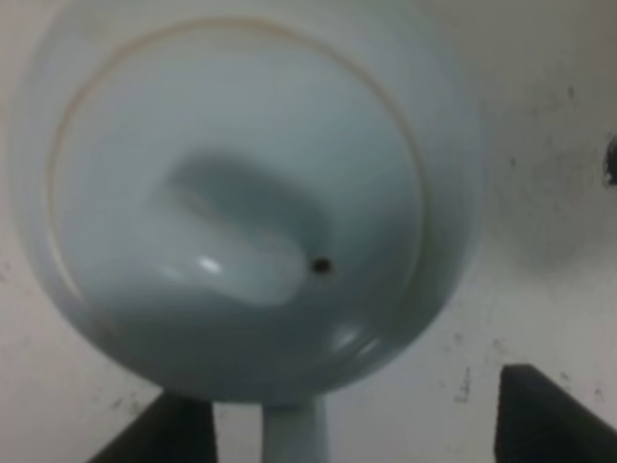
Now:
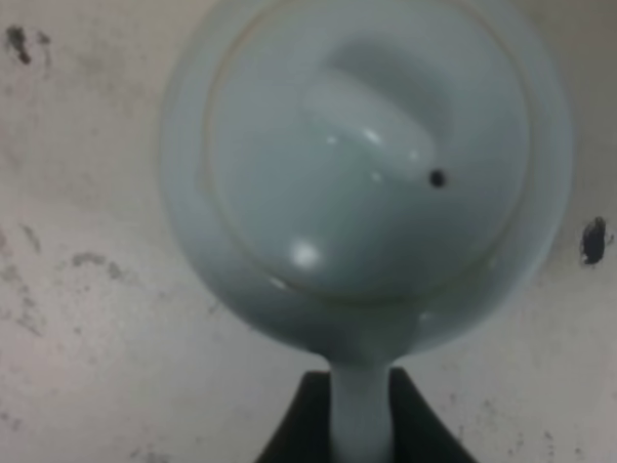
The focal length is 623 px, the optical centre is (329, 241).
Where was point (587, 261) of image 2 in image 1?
[612, 181]
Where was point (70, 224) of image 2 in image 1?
[21, 157]
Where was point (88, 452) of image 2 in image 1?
[68, 402]
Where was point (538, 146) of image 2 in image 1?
[555, 47]
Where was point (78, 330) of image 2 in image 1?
[43, 274]
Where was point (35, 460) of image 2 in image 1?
[13, 412]
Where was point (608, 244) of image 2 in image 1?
out of view
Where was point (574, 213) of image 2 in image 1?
[597, 126]
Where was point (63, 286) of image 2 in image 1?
[21, 226]
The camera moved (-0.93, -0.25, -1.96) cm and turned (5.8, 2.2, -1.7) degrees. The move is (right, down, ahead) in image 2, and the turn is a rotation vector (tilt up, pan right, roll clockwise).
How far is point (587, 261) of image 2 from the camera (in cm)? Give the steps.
Match in image 1: (612, 181)
Lens distortion: small
Without the rotation = (612, 181) rotated by (-5.8, -2.2, 1.7) degrees = (583, 253)
Parallax in y = 253 - 261 = -8 px, too small to triangulate
Depth by eye ≈ 17.5 cm
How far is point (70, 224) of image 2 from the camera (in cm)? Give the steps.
Match in image 1: (21, 157)
Lens distortion: small
Without the rotation = (21, 157) rotated by (-5.8, -2.2, 1.7) degrees = (-5, 210)
Parallax in x = -5 - 70 = -75 px
Pixels from centre = -5 - 329 = -334 px
Depth = (focal length * move right - pixels from centre * move ahead) / parallax = (623 * (-0.93) - (-334) * (-1.96)) / (-75) = (-579.39 - 654.64) / (-75) = -1234.03 / (-75) = 16.5 cm
